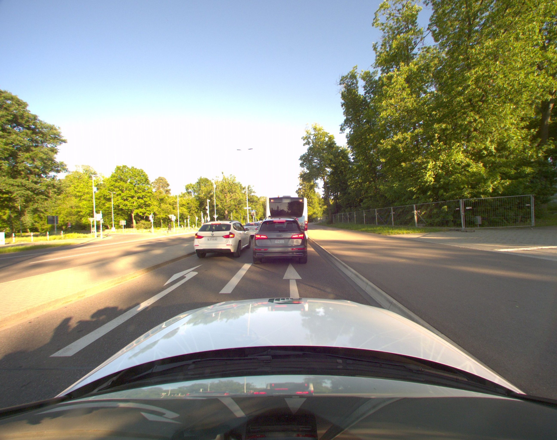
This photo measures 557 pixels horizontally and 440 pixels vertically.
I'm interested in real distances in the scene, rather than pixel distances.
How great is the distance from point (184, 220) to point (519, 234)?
263 feet

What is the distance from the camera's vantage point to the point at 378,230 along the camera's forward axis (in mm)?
16573

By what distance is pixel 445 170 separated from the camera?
16.5 meters

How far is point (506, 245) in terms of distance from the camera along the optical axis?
7477 mm

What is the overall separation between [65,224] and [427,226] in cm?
10179

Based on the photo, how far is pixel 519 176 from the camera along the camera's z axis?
47.6 ft

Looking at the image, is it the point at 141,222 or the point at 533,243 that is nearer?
the point at 533,243

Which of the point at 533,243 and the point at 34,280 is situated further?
the point at 533,243

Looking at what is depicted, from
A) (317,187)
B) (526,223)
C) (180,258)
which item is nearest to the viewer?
(180,258)

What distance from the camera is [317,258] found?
804 centimetres

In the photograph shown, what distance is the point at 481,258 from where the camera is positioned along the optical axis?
585cm

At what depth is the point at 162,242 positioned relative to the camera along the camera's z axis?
16320 mm

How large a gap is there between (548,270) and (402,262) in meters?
2.72

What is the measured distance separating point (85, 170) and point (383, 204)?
8981 centimetres

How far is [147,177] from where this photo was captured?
228 ft

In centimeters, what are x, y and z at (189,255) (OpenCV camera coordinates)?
(-410, 159, 923)

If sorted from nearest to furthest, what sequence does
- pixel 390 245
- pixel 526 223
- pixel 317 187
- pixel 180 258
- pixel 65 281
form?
pixel 65 281 → pixel 180 258 → pixel 390 245 → pixel 526 223 → pixel 317 187

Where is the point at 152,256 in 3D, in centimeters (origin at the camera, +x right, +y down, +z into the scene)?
(-529, 153, 849)

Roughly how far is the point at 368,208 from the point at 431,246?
802 inches

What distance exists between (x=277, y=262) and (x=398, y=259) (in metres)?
3.69

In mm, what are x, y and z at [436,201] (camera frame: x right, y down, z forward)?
(12148, -1378, 16481)

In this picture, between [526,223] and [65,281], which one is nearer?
[65,281]

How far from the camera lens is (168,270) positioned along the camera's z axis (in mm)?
6638
